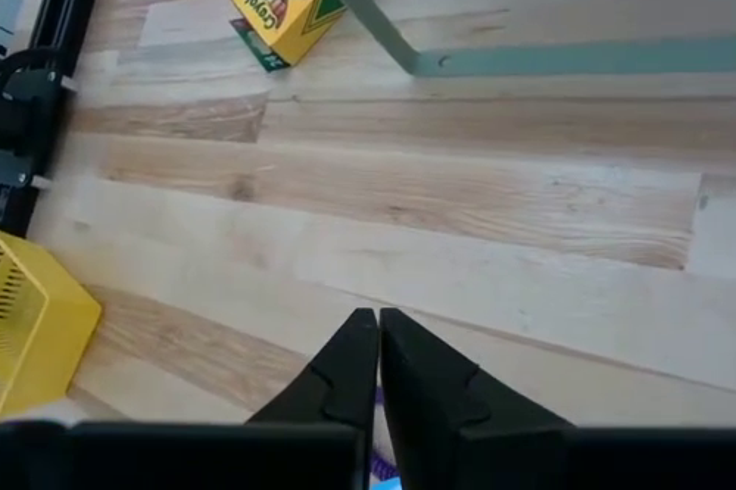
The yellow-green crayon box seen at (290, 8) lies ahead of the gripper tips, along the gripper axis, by 10.2 inches.
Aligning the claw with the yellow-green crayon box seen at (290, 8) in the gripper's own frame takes 1.5 inches to the left and 3.6 inches up.
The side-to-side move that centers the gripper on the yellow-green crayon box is 1.5 inches to the left.
